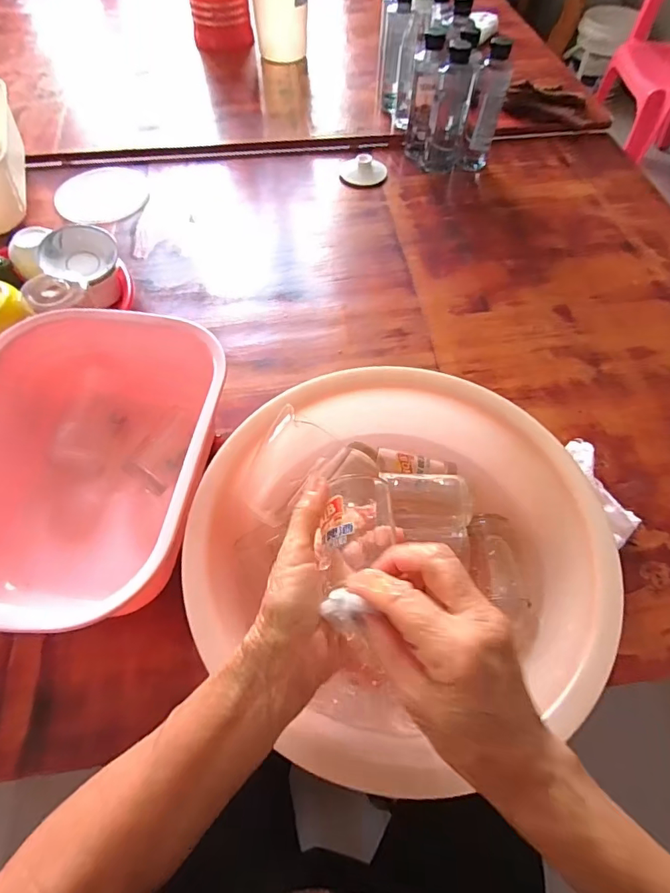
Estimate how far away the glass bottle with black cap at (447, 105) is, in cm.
75.3
